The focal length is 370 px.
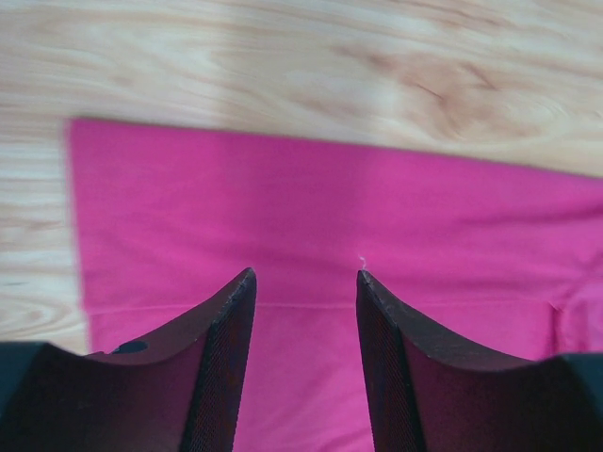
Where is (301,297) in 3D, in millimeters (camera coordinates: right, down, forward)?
(-5, 54, 293)

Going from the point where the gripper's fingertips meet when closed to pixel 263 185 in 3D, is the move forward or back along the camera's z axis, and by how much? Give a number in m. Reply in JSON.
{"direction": "forward", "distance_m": 0.113}

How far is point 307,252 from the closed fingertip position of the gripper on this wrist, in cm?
13.2

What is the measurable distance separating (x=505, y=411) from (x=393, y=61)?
259mm

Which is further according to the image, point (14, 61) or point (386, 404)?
point (14, 61)

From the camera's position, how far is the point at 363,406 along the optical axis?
0.34 metres

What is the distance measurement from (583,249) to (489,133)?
0.16 meters

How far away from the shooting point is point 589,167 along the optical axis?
318mm

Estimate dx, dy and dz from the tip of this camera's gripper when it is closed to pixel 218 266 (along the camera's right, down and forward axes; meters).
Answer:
(-0.064, 0.007, 0.119)

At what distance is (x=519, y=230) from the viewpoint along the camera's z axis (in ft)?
1.03

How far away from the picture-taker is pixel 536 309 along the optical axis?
1.109 feet

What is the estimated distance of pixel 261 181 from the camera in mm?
261

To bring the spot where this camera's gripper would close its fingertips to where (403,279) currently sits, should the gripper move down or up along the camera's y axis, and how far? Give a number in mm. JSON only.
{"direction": "down", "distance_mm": 21}

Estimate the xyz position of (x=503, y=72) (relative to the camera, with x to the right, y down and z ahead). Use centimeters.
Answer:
(14.9, -11.9, 27.7)

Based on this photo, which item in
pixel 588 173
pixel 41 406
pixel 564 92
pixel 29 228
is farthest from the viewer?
pixel 588 173

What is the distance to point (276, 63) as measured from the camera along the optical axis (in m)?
0.24

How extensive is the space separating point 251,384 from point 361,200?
0.592 ft

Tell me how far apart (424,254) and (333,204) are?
0.09 m

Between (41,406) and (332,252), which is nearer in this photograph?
(41,406)

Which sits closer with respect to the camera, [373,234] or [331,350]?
[373,234]

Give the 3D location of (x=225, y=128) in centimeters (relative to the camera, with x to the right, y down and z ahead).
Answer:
(-5.6, -6.8, 24.8)

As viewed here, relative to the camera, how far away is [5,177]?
0.753 ft

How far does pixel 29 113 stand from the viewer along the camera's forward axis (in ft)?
0.73

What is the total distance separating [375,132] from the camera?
0.886 ft

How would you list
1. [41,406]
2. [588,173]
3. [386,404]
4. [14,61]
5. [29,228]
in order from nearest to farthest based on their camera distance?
[41,406] < [386,404] < [14,61] < [29,228] < [588,173]

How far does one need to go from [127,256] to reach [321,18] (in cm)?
20.8

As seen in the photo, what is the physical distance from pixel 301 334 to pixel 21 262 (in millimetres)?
209
